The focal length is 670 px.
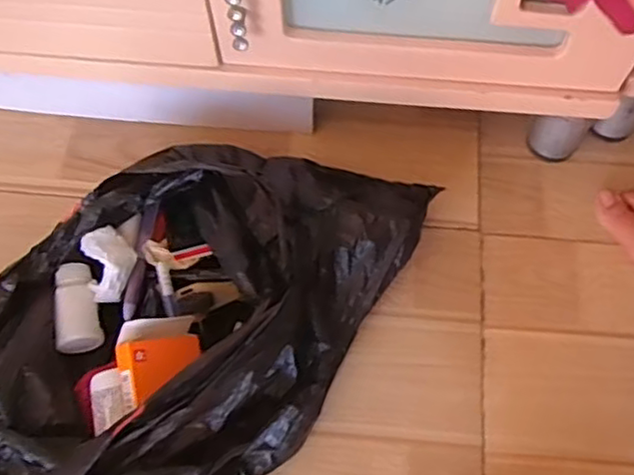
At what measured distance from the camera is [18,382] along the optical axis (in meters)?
0.482

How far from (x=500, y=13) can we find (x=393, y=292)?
242mm

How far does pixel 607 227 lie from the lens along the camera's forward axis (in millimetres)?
591

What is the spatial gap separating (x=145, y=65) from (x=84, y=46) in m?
0.049

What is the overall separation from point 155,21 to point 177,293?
8.38 inches

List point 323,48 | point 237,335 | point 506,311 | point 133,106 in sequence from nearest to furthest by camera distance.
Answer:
point 237,335
point 323,48
point 506,311
point 133,106

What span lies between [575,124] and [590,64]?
6.0 cm

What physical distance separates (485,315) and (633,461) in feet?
0.528

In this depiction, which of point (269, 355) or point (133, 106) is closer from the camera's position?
point (269, 355)

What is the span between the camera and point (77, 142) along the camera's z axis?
63.9 centimetres

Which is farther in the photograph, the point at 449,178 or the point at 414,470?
the point at 449,178

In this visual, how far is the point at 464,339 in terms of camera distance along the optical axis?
0.564m

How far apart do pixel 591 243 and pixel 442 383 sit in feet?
0.621

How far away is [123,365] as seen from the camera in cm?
47.2

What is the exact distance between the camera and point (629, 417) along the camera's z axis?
0.542 meters

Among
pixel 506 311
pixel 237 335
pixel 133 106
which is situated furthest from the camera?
pixel 133 106

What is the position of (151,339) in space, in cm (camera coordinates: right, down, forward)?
(-12.0, 7.4, 48.6)

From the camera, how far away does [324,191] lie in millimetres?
546

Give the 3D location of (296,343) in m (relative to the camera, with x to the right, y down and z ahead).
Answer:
(-0.016, 0.081, 0.509)

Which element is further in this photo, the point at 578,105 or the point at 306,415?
the point at 578,105

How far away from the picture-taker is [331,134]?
64.6cm

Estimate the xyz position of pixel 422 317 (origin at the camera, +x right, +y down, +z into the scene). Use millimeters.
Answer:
(91, 69, 572)

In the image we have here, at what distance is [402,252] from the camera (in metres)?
0.545
